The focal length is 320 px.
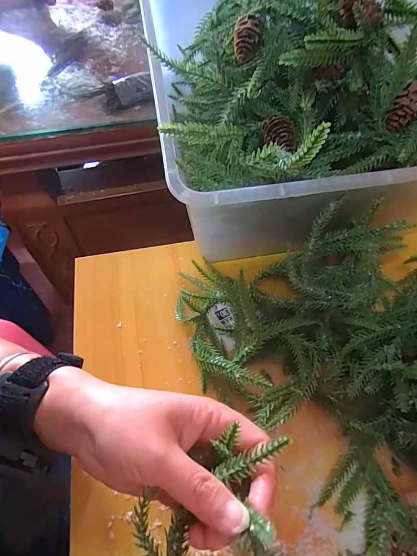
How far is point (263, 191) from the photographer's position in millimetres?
209

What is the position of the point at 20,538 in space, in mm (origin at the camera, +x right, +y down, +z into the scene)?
(-151, 209, 259)

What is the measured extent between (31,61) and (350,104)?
2.513 ft

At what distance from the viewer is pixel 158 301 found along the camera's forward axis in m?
0.318

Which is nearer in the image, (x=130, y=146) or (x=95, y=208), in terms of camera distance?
(x=130, y=146)

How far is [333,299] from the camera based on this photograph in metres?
0.277

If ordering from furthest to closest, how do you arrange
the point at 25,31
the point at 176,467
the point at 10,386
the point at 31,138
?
the point at 25,31 → the point at 31,138 → the point at 10,386 → the point at 176,467

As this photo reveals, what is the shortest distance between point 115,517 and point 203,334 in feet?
0.469

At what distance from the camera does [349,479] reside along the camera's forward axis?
0.770 ft

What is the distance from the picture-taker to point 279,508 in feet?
0.744

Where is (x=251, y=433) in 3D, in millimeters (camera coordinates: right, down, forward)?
(25, 89, 187)

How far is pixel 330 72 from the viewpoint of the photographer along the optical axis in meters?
0.238

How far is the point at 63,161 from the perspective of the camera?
468 mm

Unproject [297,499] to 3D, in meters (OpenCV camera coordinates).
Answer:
(0.062, 0.156, 0.229)

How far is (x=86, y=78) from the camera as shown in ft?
1.605

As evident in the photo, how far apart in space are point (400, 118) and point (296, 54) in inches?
3.39

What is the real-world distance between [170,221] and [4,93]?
31.5cm

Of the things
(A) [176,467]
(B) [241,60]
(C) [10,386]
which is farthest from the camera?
(B) [241,60]

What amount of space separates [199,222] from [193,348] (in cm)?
10.7

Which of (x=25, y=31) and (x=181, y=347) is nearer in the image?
(x=181, y=347)

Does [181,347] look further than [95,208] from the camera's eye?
No

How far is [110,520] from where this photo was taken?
223mm

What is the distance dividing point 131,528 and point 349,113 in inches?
13.57
